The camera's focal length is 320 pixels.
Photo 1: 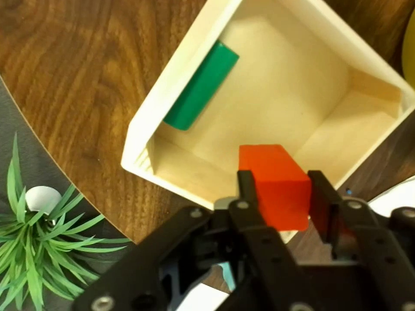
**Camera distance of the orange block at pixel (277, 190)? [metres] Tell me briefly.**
Somewhere near 0.155 m.

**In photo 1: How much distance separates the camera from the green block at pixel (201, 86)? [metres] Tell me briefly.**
Estimated at 0.199 m.

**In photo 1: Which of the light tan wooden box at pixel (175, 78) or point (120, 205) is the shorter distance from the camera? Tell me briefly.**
Closer: the light tan wooden box at pixel (175, 78)

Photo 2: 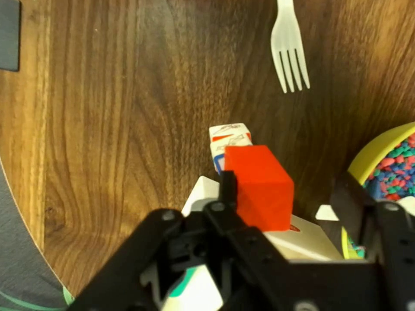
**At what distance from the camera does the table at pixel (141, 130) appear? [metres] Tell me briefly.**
0.265 m.

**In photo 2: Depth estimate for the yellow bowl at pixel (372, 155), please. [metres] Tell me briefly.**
The camera is 0.226 m from the yellow bowl at pixel (372, 155).

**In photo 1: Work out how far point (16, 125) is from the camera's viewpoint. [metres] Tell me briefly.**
0.844 m.

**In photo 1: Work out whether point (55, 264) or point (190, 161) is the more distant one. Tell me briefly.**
Point (55, 264), by depth.

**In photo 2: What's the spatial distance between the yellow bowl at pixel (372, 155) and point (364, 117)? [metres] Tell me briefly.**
About 0.061 m, straight-line.

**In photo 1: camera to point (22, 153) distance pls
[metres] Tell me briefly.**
That's 0.884 m.

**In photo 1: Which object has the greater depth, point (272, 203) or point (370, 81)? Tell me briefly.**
The farther one is point (370, 81).

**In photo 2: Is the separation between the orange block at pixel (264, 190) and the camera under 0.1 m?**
no

